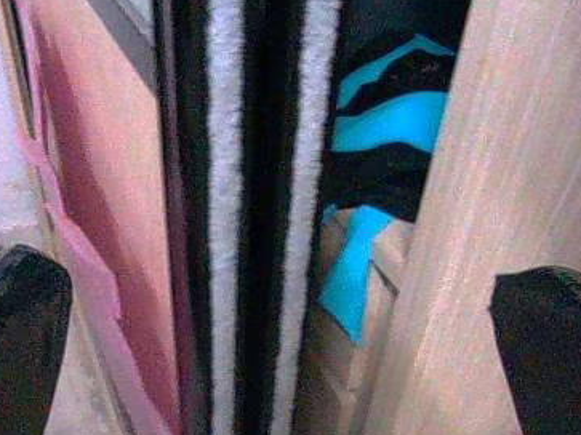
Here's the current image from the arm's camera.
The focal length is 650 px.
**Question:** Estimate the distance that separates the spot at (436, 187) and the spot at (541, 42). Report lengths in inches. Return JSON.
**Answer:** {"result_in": 3.6}

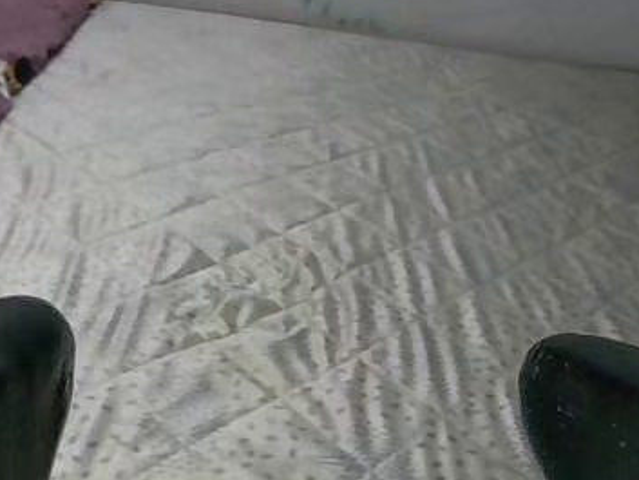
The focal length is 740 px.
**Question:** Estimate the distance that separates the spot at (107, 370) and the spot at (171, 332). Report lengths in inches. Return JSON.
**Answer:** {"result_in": 2.9}

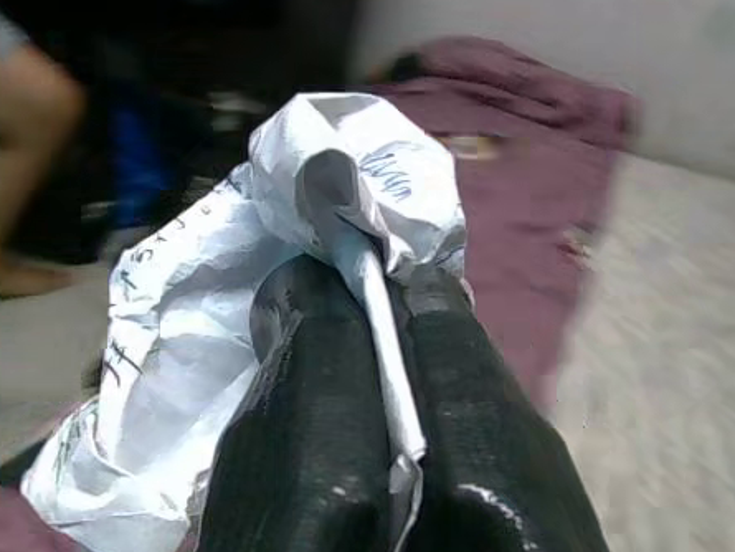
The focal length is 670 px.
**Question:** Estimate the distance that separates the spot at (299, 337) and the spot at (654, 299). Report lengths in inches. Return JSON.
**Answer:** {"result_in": 36.0}

